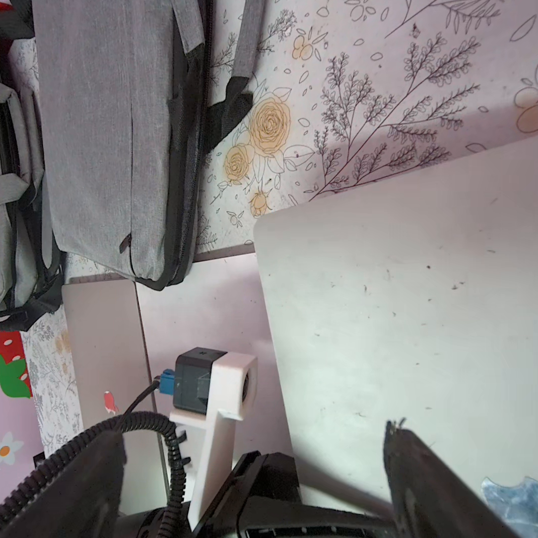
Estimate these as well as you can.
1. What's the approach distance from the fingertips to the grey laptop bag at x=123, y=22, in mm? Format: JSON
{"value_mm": 294}
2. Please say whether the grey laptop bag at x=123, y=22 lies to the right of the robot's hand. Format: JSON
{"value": false}
